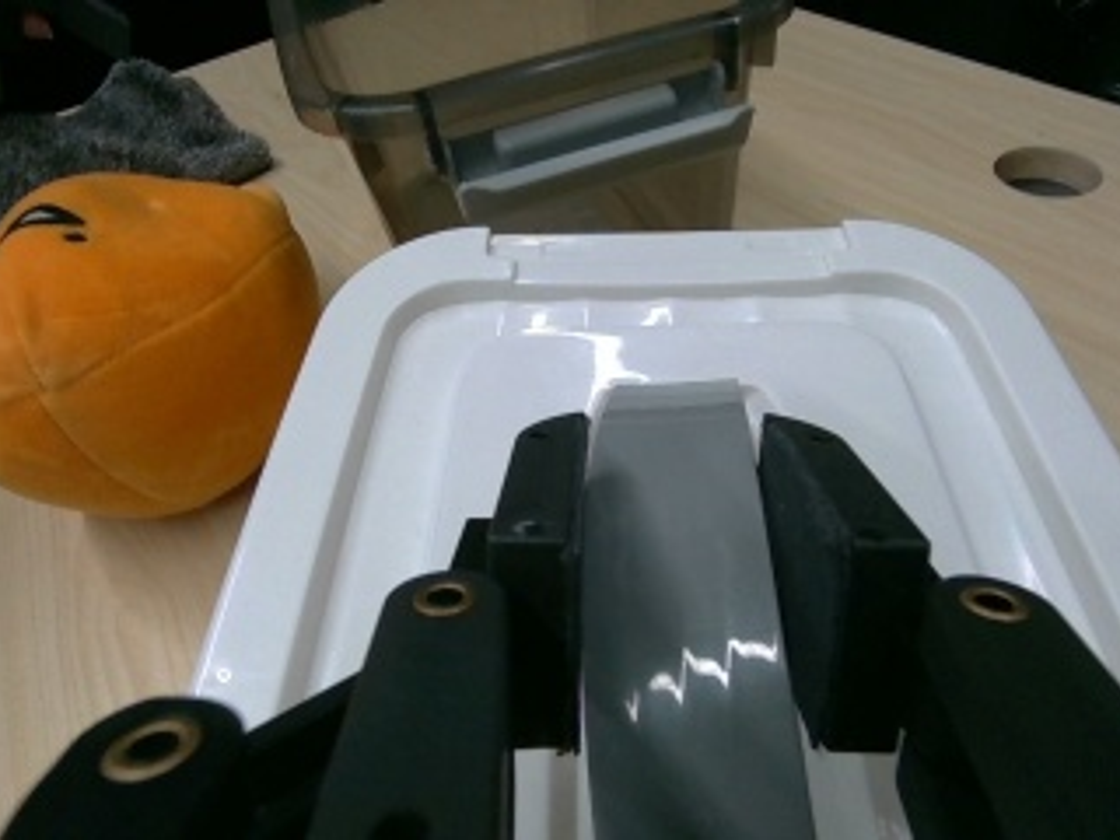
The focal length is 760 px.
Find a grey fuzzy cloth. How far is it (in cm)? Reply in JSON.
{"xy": [152, 131], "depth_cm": 46.3}
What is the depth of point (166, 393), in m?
0.227
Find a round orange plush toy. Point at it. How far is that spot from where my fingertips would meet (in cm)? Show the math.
Where the fingertips would meet: at (658, 464), depth ≈ 11.2 cm
Round orange plush toy: at (120, 323), depth ≈ 21.6 cm
Ahead = object depth - fingertip depth = 21.6 - 11.2 = 10.4 cm
Right of the fingertips ≈ -14.5 cm
Down from the fingertips ≈ -3.4 cm
Distance = √(ahead² + right² + down²) = √(10.4² + (-14.5)² + (-3.4)²) = 18.2 cm
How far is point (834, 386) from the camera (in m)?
0.173
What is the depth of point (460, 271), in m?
0.190
